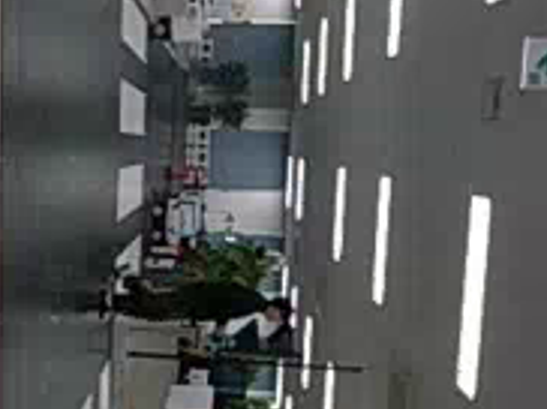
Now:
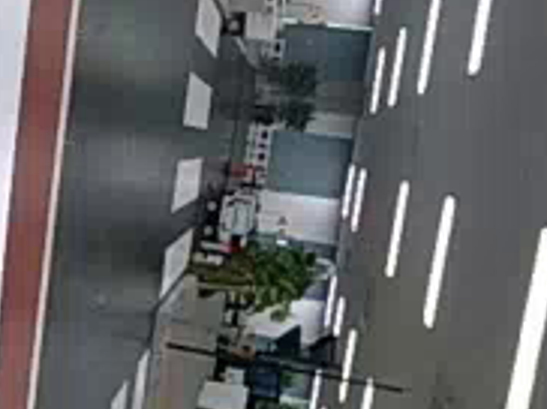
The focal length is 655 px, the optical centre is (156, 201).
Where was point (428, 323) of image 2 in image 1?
[378, 301]
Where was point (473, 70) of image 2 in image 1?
[392, 53]
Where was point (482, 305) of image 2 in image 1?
[425, 277]
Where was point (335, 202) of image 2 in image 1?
[278, 195]
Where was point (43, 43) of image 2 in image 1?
out of view
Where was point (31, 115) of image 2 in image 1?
out of view
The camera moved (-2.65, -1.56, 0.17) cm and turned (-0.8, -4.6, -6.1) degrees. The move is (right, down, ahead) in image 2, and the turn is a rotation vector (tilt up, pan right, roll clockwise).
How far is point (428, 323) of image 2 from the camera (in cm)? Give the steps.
Same point in image 1: (378, 301)
Lens distortion: small
Corrected for the turn = (378, 301) rotated by (0.8, 4.6, 6.1) degrees = (426, 321)
Disparity in x = 426 − 428 = -2 px, too small to triangulate
Depth by eye ≈ 629.8 cm
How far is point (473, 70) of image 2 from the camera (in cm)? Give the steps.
Same point in image 1: (392, 53)
Lens distortion: small
Corrected for the turn = (392, 53) rotated by (0.8, 4.6, 6.1) degrees = (470, 68)
Disparity in x = 470 − 473 = -3 px, too small to triangulate
Depth by eye ≈ 607.9 cm
